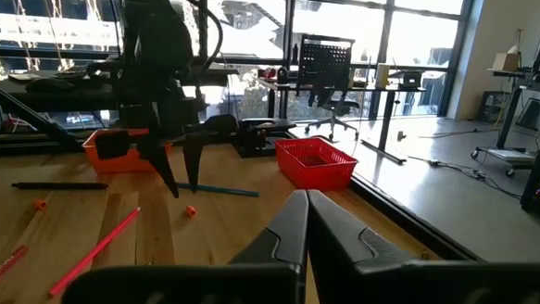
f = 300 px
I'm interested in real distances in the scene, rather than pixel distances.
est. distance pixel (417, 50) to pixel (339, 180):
475 cm
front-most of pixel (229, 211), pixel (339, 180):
pixel (229, 211)
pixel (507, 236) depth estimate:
183 cm
